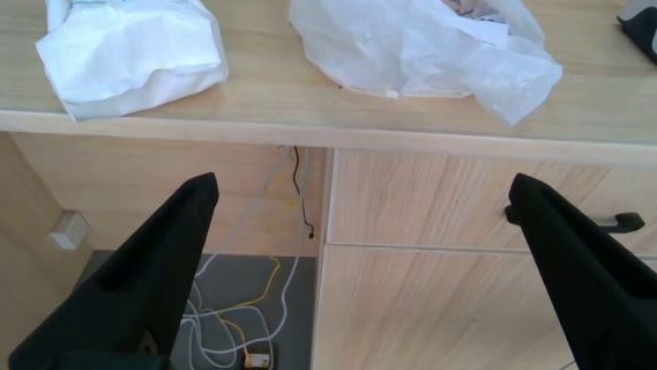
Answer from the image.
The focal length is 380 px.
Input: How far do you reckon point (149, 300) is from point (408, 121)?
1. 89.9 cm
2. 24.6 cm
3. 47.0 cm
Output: 2
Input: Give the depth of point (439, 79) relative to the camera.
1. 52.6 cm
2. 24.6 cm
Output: 2
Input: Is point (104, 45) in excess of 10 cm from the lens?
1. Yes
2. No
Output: 1
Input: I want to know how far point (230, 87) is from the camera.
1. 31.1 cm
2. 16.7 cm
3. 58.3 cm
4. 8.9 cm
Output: 1
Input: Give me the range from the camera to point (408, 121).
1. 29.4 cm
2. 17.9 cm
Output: 1
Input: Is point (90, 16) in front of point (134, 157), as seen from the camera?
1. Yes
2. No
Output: 1
